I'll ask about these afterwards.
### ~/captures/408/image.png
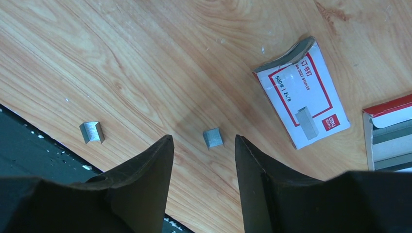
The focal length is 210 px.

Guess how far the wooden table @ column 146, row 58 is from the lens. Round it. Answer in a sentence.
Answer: The camera is 0.14 m from the wooden table @ column 146, row 58.
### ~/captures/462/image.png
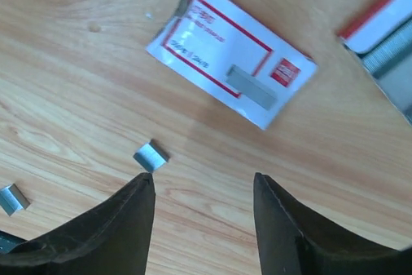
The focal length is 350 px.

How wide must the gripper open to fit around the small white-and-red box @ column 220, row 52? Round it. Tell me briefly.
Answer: About 0.04 m across.
